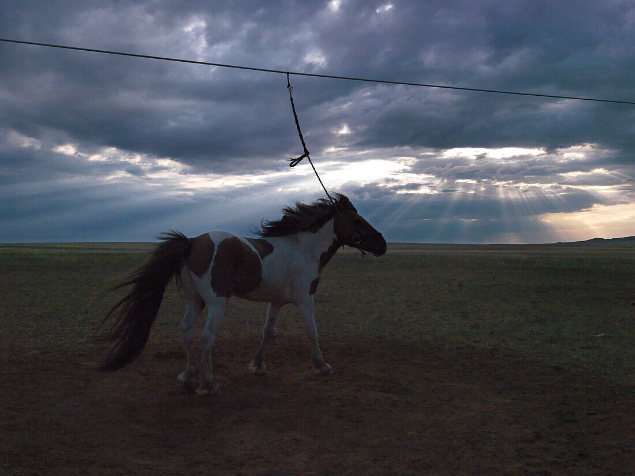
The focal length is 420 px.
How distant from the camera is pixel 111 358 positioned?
511 centimetres

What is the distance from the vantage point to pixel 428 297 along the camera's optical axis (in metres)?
14.2

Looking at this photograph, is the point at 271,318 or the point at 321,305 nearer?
the point at 271,318

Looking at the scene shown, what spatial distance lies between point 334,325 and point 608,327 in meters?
6.32

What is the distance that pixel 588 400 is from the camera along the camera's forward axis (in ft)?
17.9

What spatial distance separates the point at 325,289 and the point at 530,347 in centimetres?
895

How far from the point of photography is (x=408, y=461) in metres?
3.88

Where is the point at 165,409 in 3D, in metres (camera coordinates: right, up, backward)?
(-1.80, -2.04, -4.95)

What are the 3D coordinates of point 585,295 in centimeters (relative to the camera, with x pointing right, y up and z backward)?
(906, -193, -1409)

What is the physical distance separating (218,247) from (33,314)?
25.4 ft

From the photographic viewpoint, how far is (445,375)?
21.2 feet

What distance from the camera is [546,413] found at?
5059 mm

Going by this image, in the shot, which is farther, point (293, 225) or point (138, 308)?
point (293, 225)

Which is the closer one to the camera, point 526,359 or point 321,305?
point 526,359

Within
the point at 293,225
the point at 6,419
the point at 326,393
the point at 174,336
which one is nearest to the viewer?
the point at 6,419

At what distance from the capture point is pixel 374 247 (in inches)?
266

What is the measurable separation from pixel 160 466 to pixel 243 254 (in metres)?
2.61

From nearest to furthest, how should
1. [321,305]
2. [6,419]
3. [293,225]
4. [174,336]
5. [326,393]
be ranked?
[6,419], [326,393], [293,225], [174,336], [321,305]

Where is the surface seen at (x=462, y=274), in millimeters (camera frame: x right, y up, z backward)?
(7274, -1851, -20844)

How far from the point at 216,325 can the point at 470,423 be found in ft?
10.6

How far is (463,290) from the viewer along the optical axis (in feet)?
51.0

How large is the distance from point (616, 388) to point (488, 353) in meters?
2.12

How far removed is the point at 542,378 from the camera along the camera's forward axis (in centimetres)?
633
